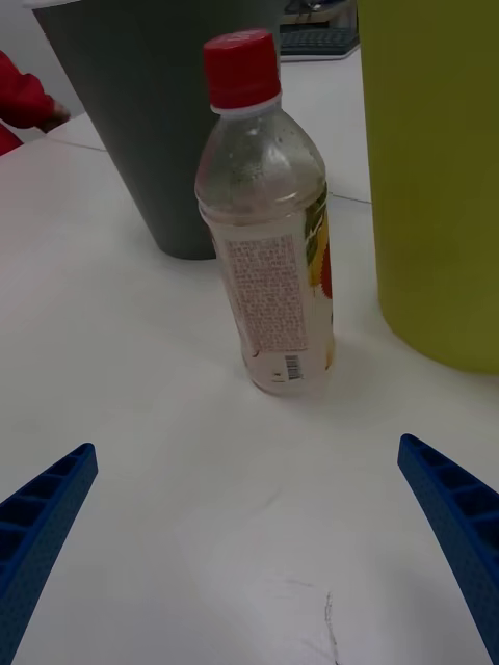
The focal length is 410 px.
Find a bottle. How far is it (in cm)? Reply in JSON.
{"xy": [264, 197], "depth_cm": 19.1}
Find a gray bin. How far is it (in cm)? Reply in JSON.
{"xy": [145, 84], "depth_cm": 29.6}
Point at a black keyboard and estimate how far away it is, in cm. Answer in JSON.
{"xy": [316, 43], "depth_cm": 84.0}
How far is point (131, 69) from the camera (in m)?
0.288
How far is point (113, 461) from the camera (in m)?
0.276
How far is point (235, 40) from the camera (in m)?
0.163
